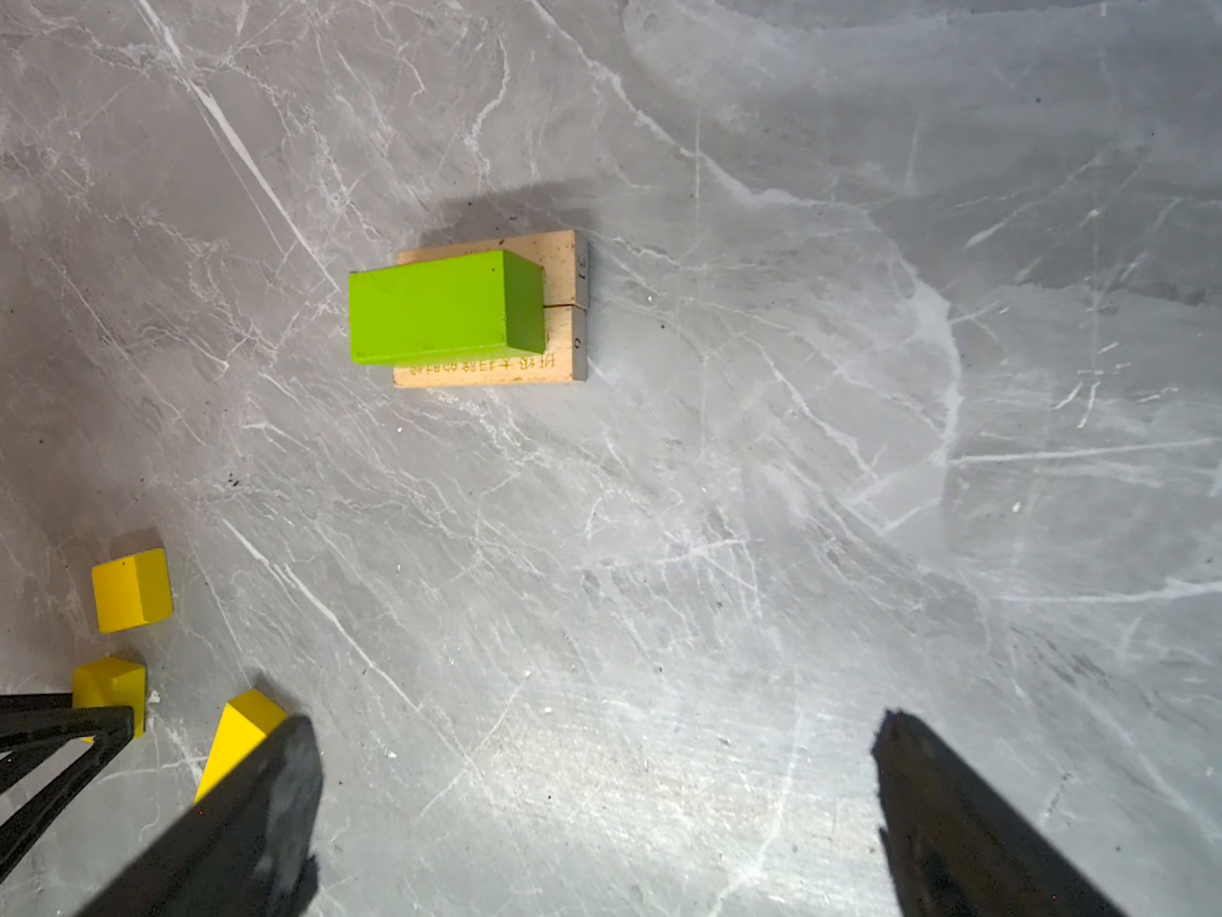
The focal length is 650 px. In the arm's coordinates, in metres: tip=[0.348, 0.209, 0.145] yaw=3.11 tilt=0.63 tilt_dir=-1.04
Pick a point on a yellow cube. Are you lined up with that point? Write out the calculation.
Yellow cube: pixel (131, 580)
Spot straight below the gripper: (735, 564)
Error right in the image ≈ -0.269 m
Error up in the image ≈ -0.022 m
Image right, in the arm's axes = (cos(yaw), sin(yaw)) = (cos(3.11), sin(3.11)) = (-1.000, 0.032)
Image up, in the arm's axes = (-sin(yaw), cos(yaw)) = (-0.032, -1.000)
Move = error right * image right + error up * image up = -0.269 * (-1.000, 0.032) + (-0.022) * (-0.032, -1.000) = (0.270, 0.013) m
New position = tip + move = (0.348, 0.209) + (0.270, 0.013) = (0.618, 0.222) m
Length of the move = sqrt(0.270^2 + 0.013^2) = 0.270 m
Lined up (within 0.02 m)? 0.270 >= 0.02, so no
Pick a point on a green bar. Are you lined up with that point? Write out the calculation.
Green bar: pixel (450, 309)
Spot straight below the gripper: (735, 564)
Error right in the image ≈ -0.082 m
Error up in the image ≈ 0.078 m
Image right, in the arm's axes = (cos(yaw), sin(yaw)) = (cos(3.11), sin(3.11)) = (-1.000, 0.032)
Image up, in the arm's axes = (-sin(yaw), cos(yaw)) = (-0.032, -1.000)
Move = error right * image right + error up * image up = -0.082 * (-1.000, 0.032) + 0.078 * (-0.032, -1.000) = (0.080, -0.081) m
New position = tip + move = (0.348, 0.209) + (0.080, -0.081) = (0.428, 0.128) m
Length of the move = sqrt(0.080^2 + (-0.081)^2) = 0.114 m
Lined up (within 0.02 m)? 0.114 >= 0.02, so no
